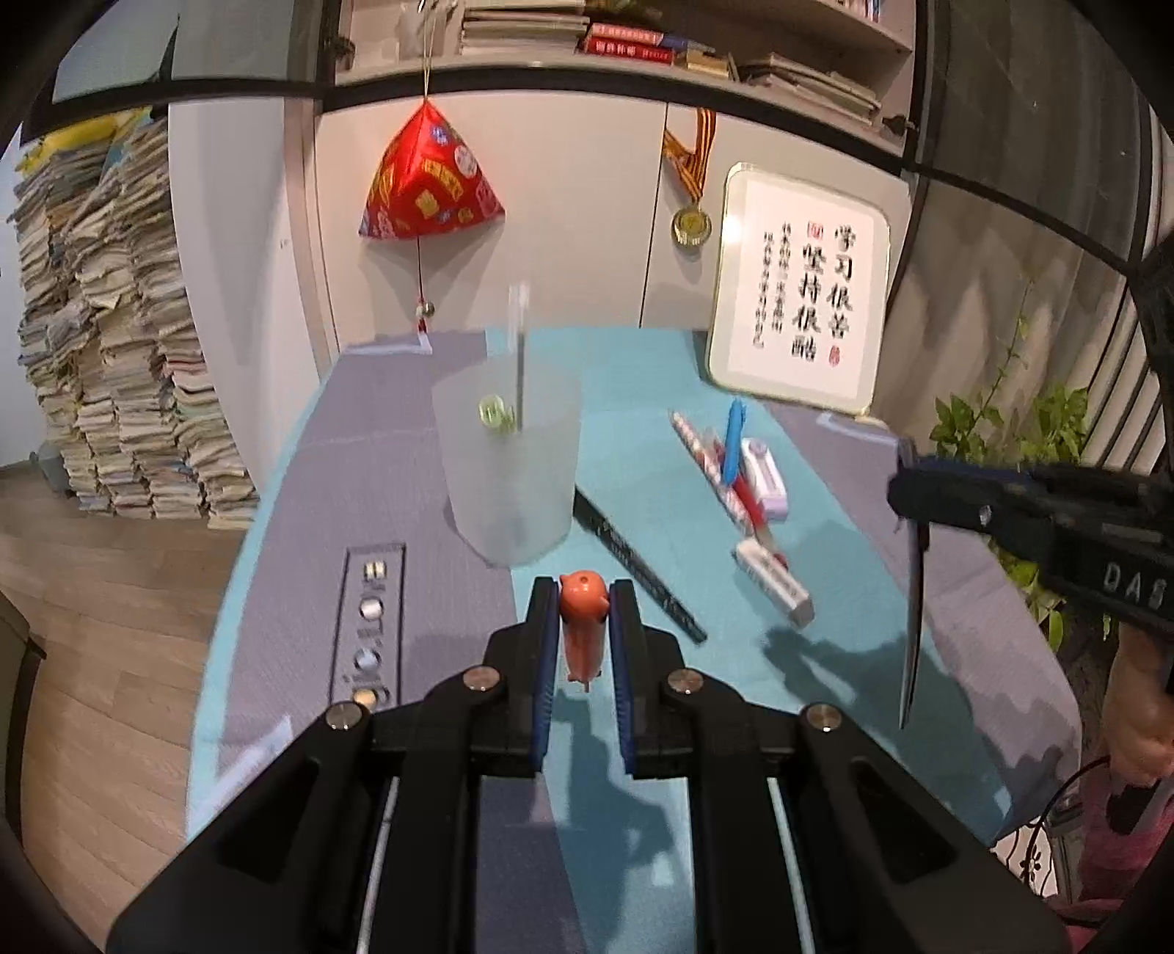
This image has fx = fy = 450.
Compared with the left side of the image, does the right side show less or more of the eraser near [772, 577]?
(1) less
(2) more
Answer: 2
Would light from a torch held at the frosted plastic cup have to travel left or right across the picture to reach the eraser?
(1) right
(2) left
Answer: 1
If you slide a card upward over the picture from the bottom, which of the red ornament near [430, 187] or the frosted plastic cup disappears later?
(1) the frosted plastic cup
(2) the red ornament
Answer: 2
For the eraser and the red ornament to be equally far from the camera by moving only the red ornament, should the red ornament go toward the camera or away from the camera?
(1) away from the camera
(2) toward the camera
Answer: 2
